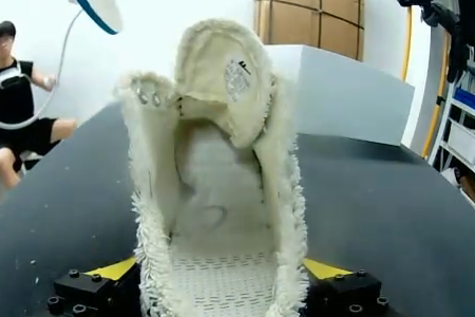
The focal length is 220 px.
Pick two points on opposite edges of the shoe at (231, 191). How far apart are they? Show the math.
True span: about 7.9 cm
Opposite edges: (133, 203), (301, 184)
Span in pixels = sqrt((301 - 133)^2 + (203 - 184)^2) = 169 px
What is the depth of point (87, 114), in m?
1.41
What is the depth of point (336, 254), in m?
0.14
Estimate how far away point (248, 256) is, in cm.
11.3
